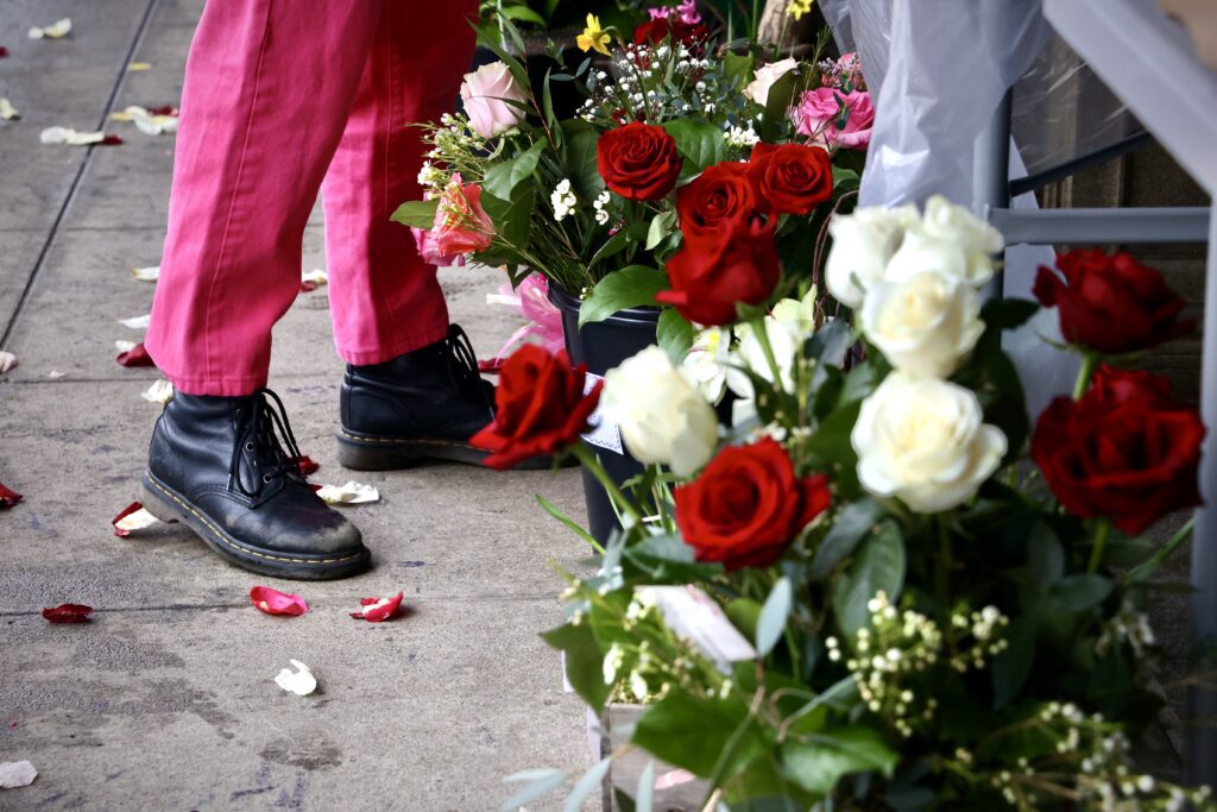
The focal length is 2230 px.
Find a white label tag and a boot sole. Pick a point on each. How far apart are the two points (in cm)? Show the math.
White label tag: pixel (700, 623), depth ≈ 170.9 cm
Boot sole: pixel (238, 549), depth ≈ 256.3 cm
Offset in the image plane ≈ 49.7 cm
Depth offset = 256.3 - 170.9 = 85.4 cm
Distance = √(offset in the image plane² + depth offset²) = √(49.7² + 85.4²) = 98.8 cm
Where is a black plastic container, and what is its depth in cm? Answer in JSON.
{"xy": [600, 360], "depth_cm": 237.7}
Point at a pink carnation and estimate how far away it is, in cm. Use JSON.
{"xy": [830, 114], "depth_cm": 230.5}
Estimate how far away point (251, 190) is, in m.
2.46
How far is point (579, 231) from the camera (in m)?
2.38
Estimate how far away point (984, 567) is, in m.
1.71
